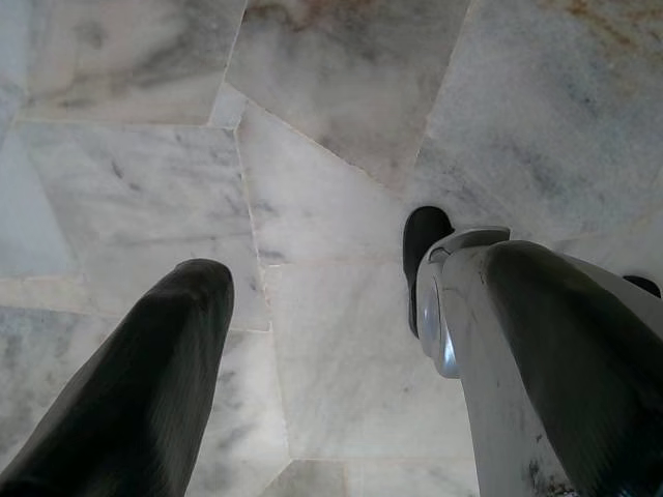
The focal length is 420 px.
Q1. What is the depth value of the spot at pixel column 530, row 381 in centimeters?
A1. About 8 cm

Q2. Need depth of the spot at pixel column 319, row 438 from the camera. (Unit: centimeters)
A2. About 68 cm

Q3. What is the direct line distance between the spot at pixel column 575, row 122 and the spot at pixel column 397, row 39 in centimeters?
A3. About 27 cm

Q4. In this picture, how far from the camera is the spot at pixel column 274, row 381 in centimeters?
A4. About 67 cm

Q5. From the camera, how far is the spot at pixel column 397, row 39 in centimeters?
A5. About 58 cm

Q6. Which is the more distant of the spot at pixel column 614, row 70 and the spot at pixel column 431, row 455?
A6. The spot at pixel column 431, row 455

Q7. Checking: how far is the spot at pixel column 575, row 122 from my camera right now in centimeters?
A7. About 57 cm

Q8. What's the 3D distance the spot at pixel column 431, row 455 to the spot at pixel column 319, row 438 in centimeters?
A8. About 18 cm

